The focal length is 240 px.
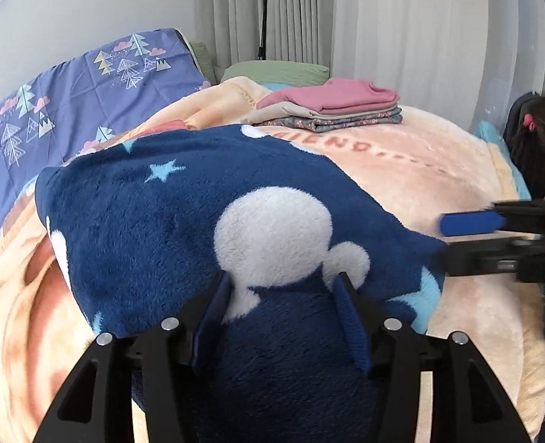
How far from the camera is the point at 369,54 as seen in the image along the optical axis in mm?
749

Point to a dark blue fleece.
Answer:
(161, 222)

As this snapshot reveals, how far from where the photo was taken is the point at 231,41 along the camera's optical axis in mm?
1060

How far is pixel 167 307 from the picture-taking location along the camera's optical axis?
9.2 cm

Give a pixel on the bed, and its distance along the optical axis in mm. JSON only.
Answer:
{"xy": [422, 168], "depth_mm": 253}

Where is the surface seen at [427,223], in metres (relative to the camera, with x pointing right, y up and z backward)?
(0.146, -0.002, -0.193)

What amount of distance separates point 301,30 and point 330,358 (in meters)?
1.20

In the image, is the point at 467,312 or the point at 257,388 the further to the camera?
the point at 467,312

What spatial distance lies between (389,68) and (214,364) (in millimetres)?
1061

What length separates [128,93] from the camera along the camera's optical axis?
0.76 metres

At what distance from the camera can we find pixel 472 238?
0.471 feet

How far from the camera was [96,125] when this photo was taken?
69.0 centimetres

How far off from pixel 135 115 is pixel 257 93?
52.0cm

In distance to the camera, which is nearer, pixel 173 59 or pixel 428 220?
pixel 428 220

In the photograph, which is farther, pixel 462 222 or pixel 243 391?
pixel 462 222

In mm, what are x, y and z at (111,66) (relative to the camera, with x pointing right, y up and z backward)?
(-698, 656, -689)

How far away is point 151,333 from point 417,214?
9.10 inches

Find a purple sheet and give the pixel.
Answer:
[60, 97]

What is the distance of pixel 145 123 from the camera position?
53.1 centimetres

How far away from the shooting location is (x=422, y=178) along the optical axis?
0.24m
